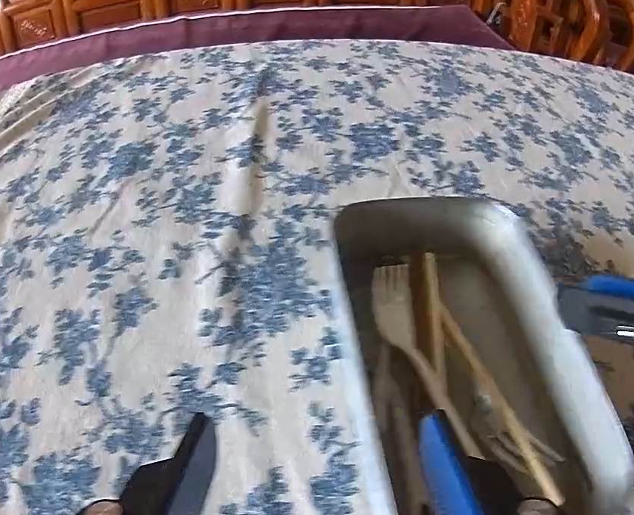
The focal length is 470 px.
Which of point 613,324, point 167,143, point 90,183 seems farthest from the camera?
point 167,143

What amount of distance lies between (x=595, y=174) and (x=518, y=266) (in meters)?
0.239

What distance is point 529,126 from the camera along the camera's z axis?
47.8 centimetres

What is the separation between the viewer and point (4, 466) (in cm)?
20.9

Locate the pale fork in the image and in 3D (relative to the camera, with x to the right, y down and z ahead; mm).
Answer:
(394, 298), at (46, 24, 270)

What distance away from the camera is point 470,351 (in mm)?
254

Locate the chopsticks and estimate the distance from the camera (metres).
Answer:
[432,321], 0.273 metres

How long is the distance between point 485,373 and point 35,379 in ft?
0.905

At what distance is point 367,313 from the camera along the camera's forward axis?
290mm

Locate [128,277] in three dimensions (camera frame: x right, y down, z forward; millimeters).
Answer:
(-133, 12, 311)

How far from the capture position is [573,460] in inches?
8.70

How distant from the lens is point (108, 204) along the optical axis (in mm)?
367

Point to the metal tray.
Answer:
(549, 321)

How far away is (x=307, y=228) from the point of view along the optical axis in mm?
346

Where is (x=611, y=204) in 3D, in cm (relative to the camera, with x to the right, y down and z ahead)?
(28.8, -5.9, 39.0)

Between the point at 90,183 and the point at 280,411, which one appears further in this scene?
the point at 90,183

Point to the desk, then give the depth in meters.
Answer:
[141,260], 0.323 meters

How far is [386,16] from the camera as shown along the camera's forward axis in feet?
3.453

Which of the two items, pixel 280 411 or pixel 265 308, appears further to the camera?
pixel 265 308

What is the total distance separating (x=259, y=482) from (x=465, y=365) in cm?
13.2

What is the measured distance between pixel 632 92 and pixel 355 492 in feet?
2.508
